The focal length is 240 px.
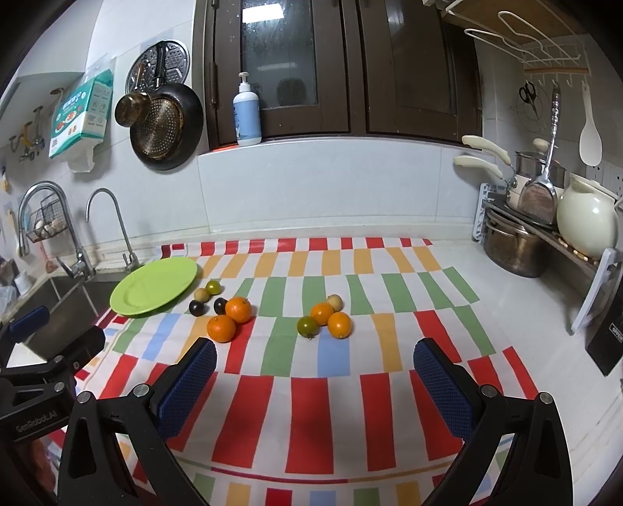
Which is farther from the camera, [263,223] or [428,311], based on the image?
[263,223]

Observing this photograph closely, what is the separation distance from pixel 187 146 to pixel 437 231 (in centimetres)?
64.6

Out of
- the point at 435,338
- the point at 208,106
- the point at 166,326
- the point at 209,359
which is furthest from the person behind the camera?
the point at 208,106

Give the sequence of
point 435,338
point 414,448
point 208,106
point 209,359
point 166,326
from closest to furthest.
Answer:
1. point 209,359
2. point 414,448
3. point 435,338
4. point 166,326
5. point 208,106

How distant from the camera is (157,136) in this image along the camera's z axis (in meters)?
0.407

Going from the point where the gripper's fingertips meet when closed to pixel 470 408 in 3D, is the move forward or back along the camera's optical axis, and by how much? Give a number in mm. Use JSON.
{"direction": "back", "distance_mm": 74}

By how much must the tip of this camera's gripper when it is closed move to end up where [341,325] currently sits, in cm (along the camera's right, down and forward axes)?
(3.3, 3.7, 17.4)

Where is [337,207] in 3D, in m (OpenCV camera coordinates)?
(0.053, -0.142, 0.553)

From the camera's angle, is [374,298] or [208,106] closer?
[374,298]

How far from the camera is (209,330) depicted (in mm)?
302

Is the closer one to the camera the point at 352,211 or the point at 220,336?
the point at 220,336

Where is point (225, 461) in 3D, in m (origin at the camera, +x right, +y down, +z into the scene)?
(-0.087, 0.187, 0.163)

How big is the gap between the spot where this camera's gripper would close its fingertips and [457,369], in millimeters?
77

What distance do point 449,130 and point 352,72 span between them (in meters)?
0.298

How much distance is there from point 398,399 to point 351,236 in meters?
0.410

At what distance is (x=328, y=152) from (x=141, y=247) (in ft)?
1.932

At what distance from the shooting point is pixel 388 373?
25.4 cm

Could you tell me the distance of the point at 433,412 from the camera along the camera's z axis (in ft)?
0.650

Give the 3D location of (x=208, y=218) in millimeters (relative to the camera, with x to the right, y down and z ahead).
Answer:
(-273, -127, 561)

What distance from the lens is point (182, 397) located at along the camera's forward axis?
71mm

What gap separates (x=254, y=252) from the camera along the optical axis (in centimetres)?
55.7

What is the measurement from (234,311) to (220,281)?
14.6 cm

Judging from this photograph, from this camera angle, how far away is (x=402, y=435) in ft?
0.597

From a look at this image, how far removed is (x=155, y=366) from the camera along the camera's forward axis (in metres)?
0.261

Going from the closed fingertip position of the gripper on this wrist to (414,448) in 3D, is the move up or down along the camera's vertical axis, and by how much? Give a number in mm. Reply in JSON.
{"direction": "down", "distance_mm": 136}

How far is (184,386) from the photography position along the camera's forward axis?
7.4 centimetres

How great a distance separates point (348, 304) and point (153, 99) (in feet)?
2.025
